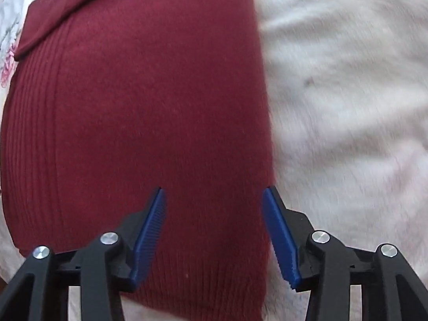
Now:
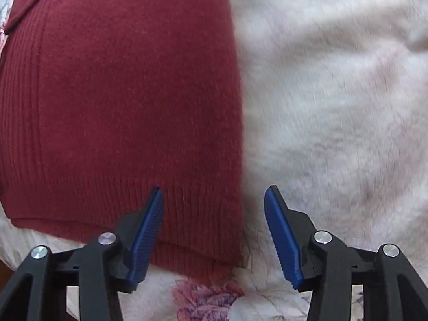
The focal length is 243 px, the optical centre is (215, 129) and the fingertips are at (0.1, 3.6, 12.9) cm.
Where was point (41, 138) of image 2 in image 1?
[58, 187]
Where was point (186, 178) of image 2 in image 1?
[215, 256]
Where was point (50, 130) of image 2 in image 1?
[68, 183]
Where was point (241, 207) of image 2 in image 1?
[265, 282]
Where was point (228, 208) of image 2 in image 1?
[252, 282]
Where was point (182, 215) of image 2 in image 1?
[209, 283]
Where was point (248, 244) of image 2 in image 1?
[266, 306]
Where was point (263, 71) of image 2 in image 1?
[296, 173]
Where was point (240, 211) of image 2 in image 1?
[263, 285]
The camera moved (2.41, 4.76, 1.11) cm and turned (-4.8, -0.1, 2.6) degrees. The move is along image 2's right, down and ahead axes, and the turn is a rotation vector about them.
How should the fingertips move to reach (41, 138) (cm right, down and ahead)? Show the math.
Match in image 1: (58, 187)
Lens distortion: too large to triangulate
Depth by eye ≈ 23.2 cm
Right of the camera ≈ -20.5 cm
Down from the camera ≈ 1.0 cm
From the fingertips = (right, down, depth) − fingertips = (-20.5, 1.0, 23.2) − (0.1, 3.6, 12.9) = (-20.6, -2.6, 10.3) cm
If I closed now, would that point be between the fingertips? no
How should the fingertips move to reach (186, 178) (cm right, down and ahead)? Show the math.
Match in image 1: (215, 256)
Lens distortion: too large to triangulate
Depth by eye ≈ 16.0 cm
Right of the camera = (x − centre x) × depth ÷ focal length = (186 − 215) × 16.0 ÷ 243 = -1.9 cm
Down from the camera = (y − centre y) × depth ÷ focal length = (178 − 129) × 16.0 ÷ 243 = 3.2 cm
From the fingertips = (right, down, depth) − fingertips = (-1.9, 3.2, 16.0) − (0.1, 3.6, 12.9) = (-2.0, -0.4, 3.1) cm
If I closed now, would that point be between the fingertips? no
